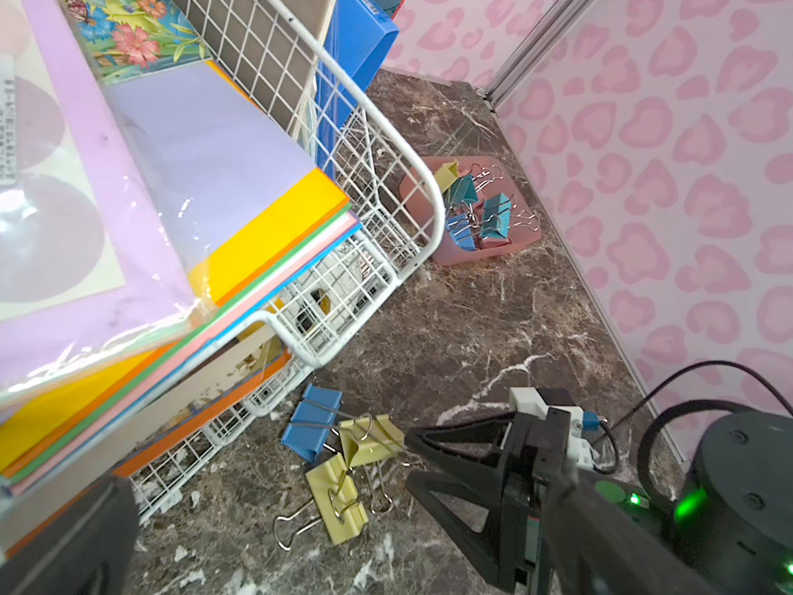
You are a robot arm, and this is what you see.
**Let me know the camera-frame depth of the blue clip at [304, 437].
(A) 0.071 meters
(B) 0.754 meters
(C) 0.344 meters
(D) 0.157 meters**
(C) 0.344 meters

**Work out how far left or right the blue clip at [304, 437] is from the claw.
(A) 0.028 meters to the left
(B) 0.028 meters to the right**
(A) 0.028 meters to the left

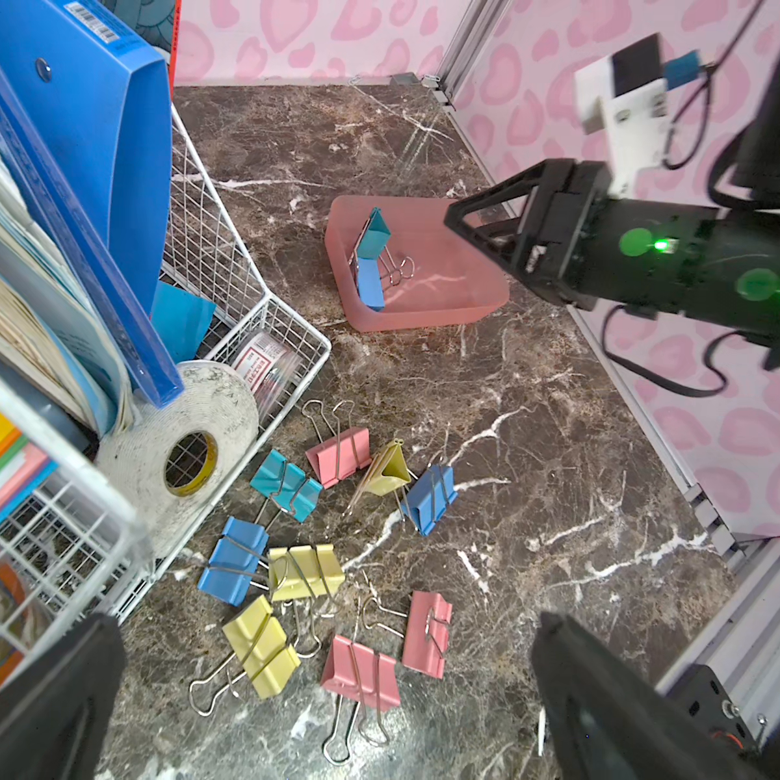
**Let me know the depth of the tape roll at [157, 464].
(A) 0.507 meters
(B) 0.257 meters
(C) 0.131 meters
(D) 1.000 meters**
(B) 0.257 meters

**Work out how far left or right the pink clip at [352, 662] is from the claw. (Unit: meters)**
0.018 meters to the right

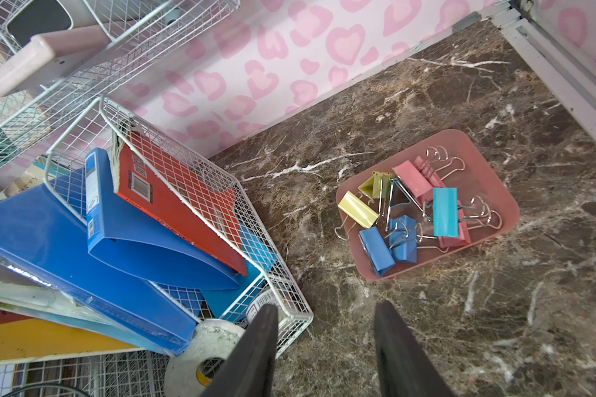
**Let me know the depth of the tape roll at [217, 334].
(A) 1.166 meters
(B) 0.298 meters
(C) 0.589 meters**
(B) 0.298 meters

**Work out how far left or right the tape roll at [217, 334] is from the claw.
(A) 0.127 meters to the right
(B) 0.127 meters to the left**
(B) 0.127 meters to the left

